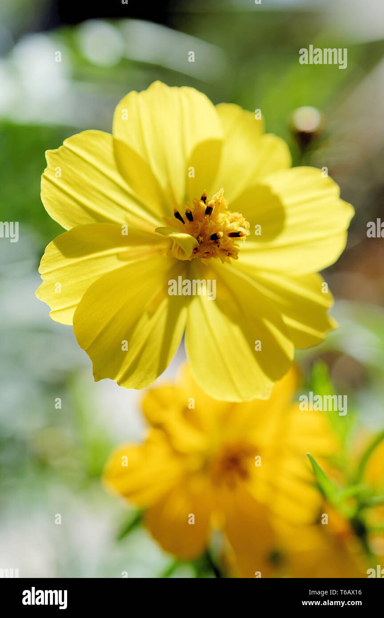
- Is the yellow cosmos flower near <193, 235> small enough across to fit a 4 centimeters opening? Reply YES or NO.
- NO
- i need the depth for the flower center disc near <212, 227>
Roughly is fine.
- Approx. 13 centimeters
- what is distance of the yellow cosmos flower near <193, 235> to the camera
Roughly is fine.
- Approx. 13 centimeters
